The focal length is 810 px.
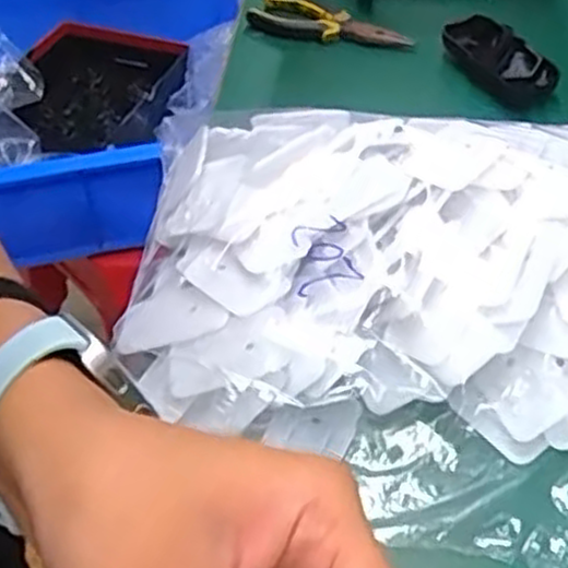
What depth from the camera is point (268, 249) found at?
1.611 ft

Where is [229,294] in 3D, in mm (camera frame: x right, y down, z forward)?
(-31, 5, 486)

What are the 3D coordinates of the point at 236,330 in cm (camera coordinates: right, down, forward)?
(-2.6, 2.5, 46.8)

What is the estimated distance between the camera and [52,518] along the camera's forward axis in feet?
0.76

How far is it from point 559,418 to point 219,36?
2.273ft

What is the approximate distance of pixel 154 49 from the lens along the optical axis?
1040mm

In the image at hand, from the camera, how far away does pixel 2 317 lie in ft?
1.08

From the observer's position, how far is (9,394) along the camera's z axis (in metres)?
0.28

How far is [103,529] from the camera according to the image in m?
0.22

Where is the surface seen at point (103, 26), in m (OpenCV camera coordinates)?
(-0.238, -0.338, 1.048)

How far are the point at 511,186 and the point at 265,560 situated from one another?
12.98 inches

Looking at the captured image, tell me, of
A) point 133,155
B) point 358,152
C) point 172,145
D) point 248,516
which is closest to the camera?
point 248,516

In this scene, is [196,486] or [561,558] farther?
[561,558]

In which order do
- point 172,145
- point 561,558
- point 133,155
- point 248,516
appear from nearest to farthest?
point 248,516, point 561,558, point 172,145, point 133,155

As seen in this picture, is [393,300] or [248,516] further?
[393,300]

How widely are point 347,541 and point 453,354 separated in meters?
0.24

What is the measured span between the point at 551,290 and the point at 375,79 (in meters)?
0.31

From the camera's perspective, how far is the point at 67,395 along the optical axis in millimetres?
270

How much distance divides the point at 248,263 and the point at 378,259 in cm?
7.9

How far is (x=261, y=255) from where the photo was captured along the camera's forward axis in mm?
491

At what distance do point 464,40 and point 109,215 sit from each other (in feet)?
1.32

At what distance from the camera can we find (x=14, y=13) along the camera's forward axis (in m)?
1.04

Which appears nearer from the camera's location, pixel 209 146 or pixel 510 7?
pixel 209 146
